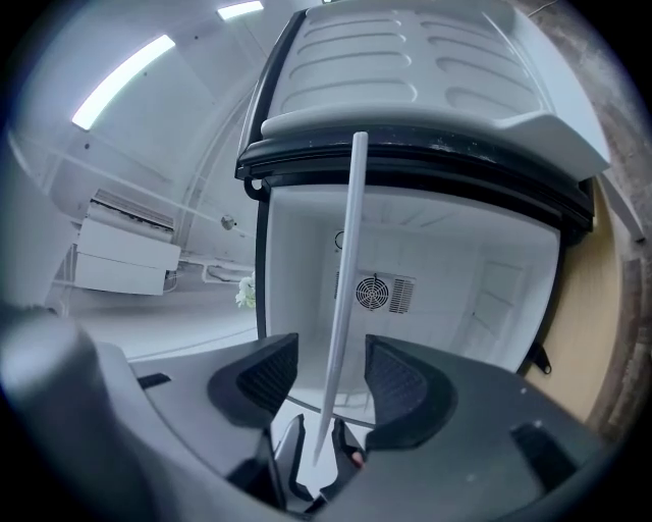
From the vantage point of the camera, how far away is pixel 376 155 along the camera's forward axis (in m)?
0.103

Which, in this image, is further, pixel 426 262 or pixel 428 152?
pixel 426 262

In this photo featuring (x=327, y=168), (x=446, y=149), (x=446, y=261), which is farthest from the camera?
(x=446, y=261)

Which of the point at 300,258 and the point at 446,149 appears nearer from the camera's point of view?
the point at 446,149

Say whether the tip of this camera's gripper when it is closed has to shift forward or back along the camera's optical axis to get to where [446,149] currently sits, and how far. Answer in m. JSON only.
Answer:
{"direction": "back", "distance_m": 0.030}

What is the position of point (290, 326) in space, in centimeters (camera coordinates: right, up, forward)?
(-6.3, -10.6, 23.8)

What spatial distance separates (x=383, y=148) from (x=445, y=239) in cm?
21.7

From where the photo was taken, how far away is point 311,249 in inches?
10.51

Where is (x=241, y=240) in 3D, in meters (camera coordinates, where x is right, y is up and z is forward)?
(-1.915, 0.482, 3.081)

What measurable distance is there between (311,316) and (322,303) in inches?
1.70

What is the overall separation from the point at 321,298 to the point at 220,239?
2962 mm

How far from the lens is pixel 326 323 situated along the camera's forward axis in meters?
0.339

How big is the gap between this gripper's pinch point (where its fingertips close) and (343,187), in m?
0.139

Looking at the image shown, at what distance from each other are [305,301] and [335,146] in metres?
0.239

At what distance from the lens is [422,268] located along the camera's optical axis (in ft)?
0.809

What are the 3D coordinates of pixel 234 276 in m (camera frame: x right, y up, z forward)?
(-1.391, -0.216, 2.047)

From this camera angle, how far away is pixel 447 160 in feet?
0.279

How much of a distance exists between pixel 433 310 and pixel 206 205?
116.74 inches

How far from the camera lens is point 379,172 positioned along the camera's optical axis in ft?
0.401

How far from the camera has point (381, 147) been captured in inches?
3.74

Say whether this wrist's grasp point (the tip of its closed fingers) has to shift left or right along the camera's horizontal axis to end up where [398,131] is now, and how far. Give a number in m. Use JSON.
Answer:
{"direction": "right", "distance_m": 0.055}

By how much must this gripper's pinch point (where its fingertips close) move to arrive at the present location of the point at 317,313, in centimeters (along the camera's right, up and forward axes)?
(-2.0, -6.1, 22.4)

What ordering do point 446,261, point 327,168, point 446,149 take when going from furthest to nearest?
point 446,261
point 327,168
point 446,149

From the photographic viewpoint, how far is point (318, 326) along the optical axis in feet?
1.118

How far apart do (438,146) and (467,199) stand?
0.078m

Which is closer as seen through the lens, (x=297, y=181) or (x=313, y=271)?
(x=297, y=181)

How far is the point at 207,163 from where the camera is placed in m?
1.728
